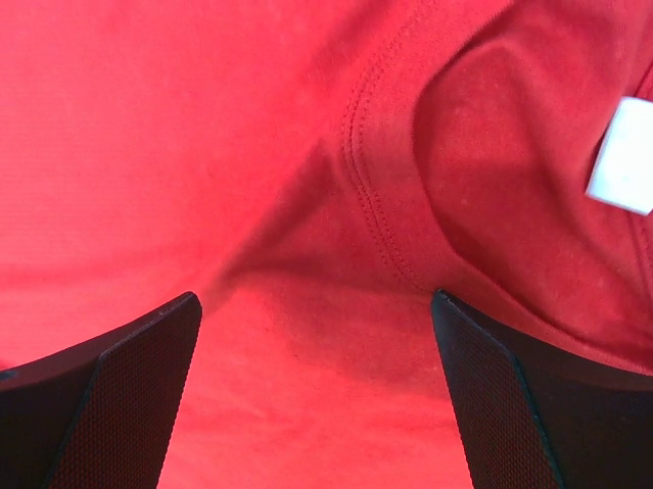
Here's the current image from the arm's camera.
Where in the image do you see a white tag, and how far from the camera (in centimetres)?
(620, 156), 11.2 cm
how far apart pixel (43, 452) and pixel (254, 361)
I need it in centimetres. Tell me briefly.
~12.0 cm
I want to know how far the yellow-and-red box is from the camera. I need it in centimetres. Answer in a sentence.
I can't tell, because I don't see any yellow-and-red box.
